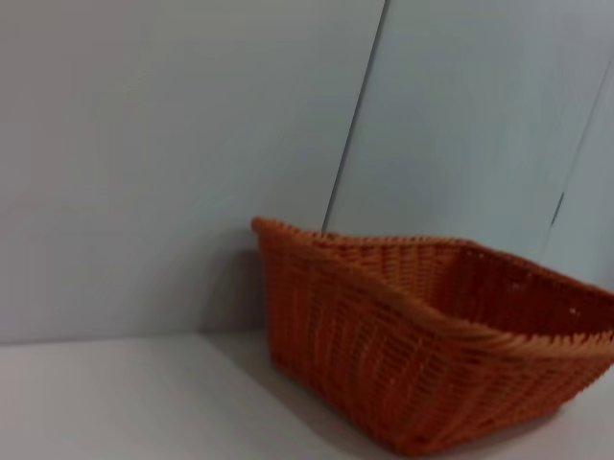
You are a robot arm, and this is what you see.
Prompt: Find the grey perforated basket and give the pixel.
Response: no grey perforated basket visible

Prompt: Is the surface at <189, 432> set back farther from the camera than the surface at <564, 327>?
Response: no

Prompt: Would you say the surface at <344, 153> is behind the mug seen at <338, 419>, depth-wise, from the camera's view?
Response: no mug visible

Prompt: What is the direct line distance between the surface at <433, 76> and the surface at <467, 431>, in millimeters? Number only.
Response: 309

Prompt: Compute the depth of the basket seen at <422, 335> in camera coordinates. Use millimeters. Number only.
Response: 340

